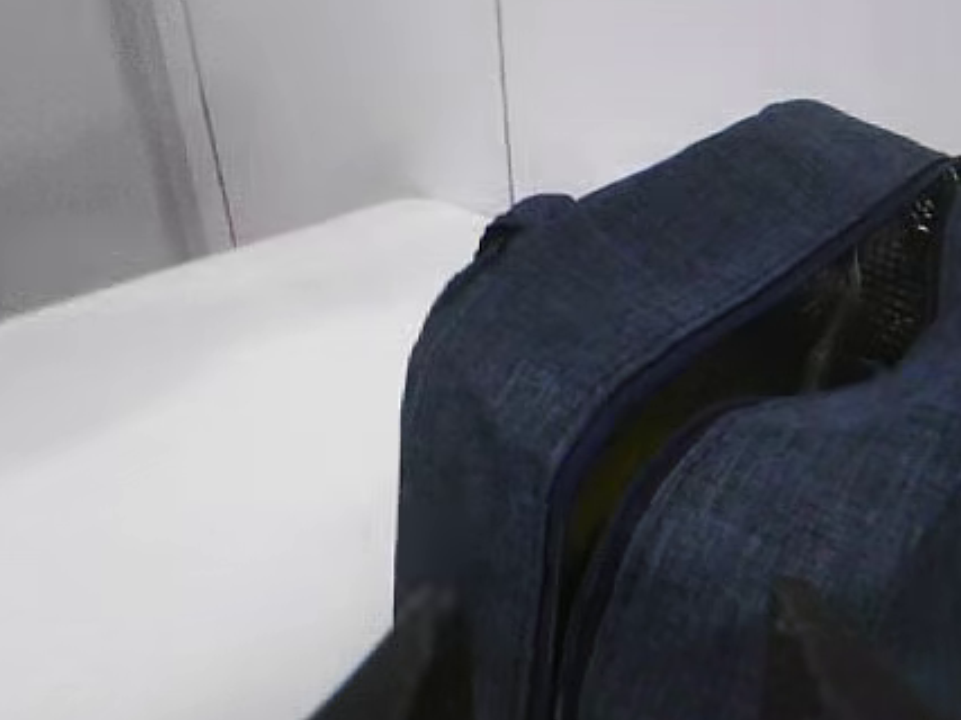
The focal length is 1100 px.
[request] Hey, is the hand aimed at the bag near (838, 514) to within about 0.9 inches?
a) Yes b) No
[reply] b) No
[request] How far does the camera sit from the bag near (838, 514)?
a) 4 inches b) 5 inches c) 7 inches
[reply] c) 7 inches
